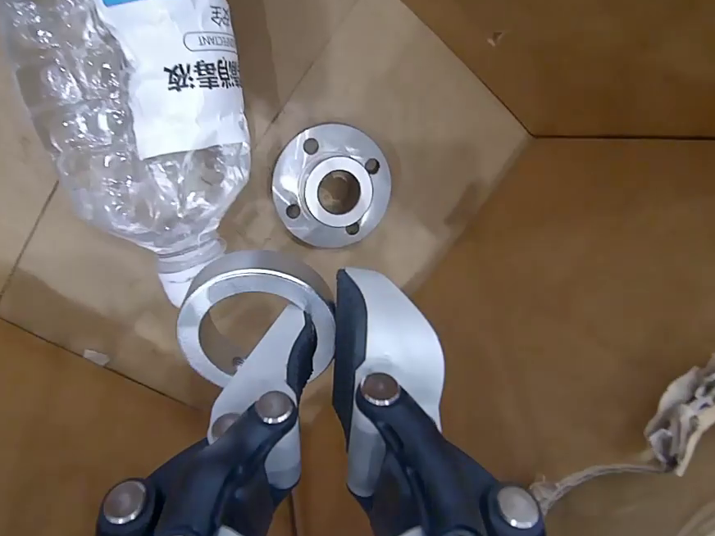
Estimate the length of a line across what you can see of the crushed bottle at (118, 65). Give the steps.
Real span ≈ 7.6 cm
Endpoints: (20, 88), (235, 38)
Apparent span = sqrt((235 - 20)^2 + (88 - 38)^2) = 221 px
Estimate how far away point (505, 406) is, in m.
0.142
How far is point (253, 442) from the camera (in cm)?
7.9
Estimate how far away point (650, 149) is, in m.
0.137
